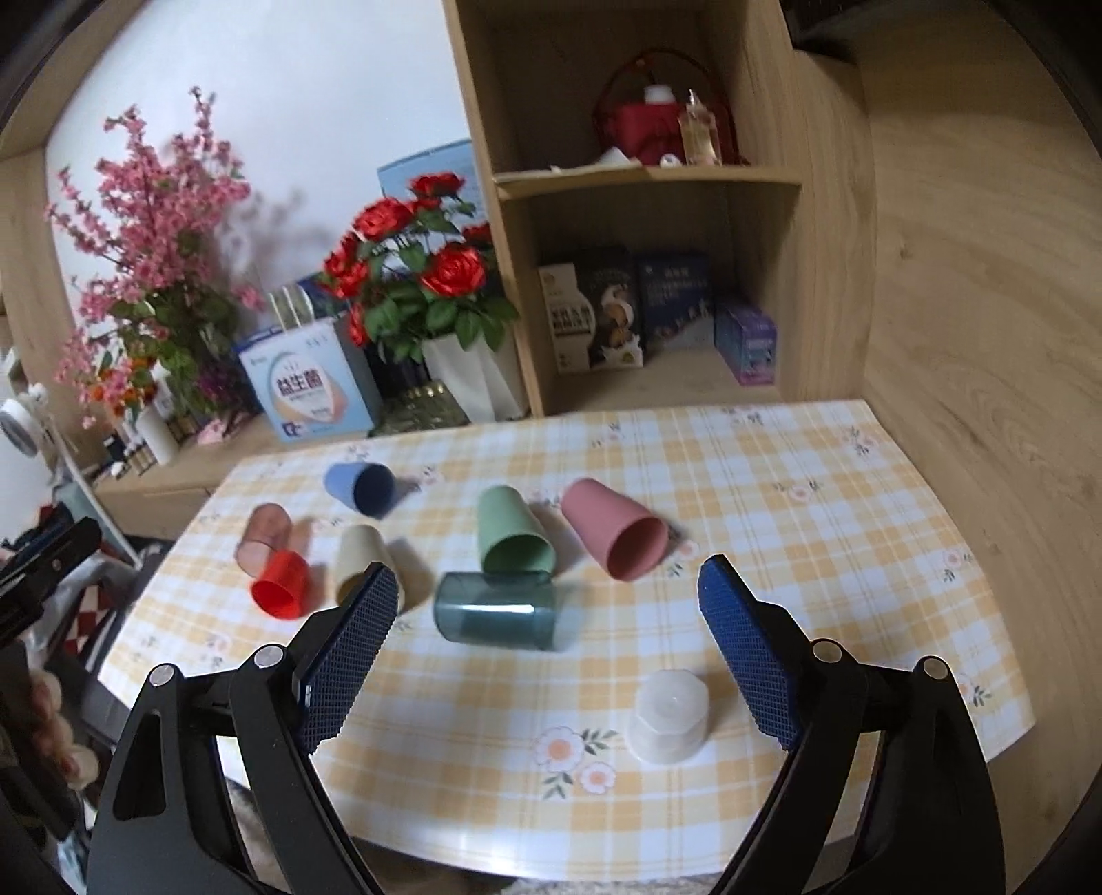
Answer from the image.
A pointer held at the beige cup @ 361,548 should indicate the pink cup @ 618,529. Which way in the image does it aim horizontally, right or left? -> Right.
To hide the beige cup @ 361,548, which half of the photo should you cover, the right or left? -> Left.
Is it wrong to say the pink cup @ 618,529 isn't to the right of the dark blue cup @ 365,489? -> Yes.
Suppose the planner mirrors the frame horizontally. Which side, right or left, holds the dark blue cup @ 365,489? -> Right.
